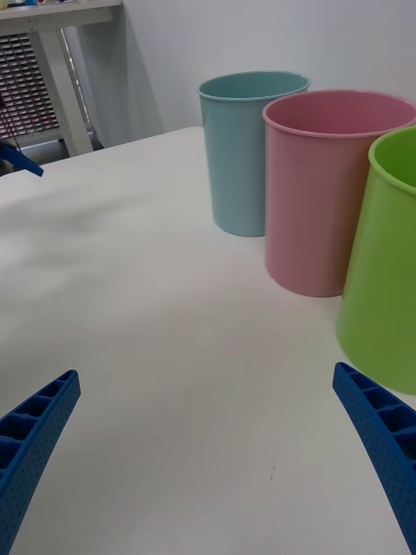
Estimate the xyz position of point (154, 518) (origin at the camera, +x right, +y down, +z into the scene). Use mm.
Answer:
(-43, 208, 294)

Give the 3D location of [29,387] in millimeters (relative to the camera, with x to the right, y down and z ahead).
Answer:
(-209, 128, 404)

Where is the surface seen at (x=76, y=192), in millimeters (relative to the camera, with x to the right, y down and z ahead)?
(-294, -203, 783)

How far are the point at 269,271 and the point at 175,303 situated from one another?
0.484 feet

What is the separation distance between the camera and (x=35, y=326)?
478mm

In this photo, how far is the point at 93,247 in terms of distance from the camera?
0.610 meters

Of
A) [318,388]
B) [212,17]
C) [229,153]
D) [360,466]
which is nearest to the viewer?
[360,466]

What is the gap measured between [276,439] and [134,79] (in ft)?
5.380

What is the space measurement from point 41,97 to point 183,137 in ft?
9.238

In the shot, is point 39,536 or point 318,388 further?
point 318,388

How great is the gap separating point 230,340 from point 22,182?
725 millimetres

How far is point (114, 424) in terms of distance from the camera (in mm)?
361

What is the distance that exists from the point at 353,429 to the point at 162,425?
0.630 feet

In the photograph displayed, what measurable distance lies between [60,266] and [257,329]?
0.353 m

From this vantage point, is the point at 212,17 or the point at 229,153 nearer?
the point at 229,153

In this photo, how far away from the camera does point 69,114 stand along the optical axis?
1811 mm

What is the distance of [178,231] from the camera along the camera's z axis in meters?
0.625

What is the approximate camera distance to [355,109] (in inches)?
17.18

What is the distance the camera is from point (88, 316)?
0.484 metres

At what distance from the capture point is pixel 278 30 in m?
0.635

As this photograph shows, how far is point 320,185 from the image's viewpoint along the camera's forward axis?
368 mm

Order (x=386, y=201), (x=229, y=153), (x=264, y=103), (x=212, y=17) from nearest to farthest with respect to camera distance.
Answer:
(x=386, y=201)
(x=264, y=103)
(x=229, y=153)
(x=212, y=17)

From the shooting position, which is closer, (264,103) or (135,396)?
(135,396)
